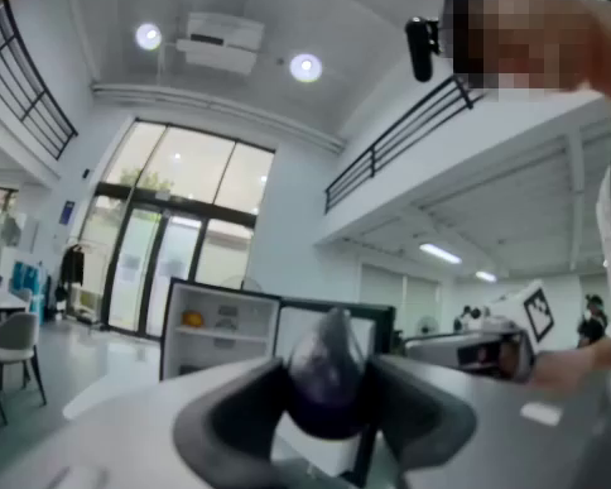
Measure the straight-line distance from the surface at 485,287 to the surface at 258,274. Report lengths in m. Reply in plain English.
The real-world distance between the surface at 485,287 and the surface at 258,274 is approximately 5.67 m.
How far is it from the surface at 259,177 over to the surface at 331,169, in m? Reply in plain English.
Straight-line distance, the surface at 259,177 to the surface at 331,169: 1.64 m.
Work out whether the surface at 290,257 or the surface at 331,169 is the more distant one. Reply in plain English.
Of the pair the surface at 290,257 and the surface at 331,169, the one farther out is the surface at 331,169.
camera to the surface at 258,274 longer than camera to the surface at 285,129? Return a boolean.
False
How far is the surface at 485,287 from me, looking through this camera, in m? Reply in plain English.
From the lens, the surface at 485,287 is about 3.74 m away.
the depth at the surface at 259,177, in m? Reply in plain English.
From the lens, the surface at 259,177 is about 4.04 m away.
